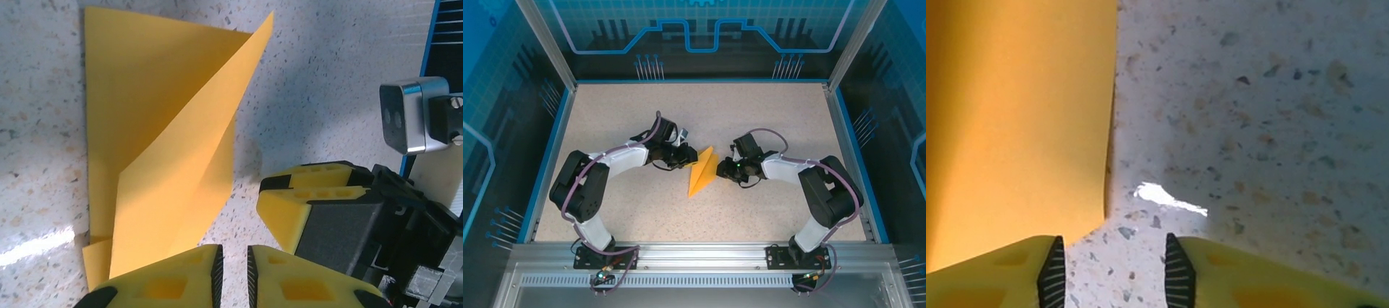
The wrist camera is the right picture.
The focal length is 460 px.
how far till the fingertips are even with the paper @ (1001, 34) Still 45 mm.
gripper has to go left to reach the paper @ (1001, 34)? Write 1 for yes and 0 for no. 1
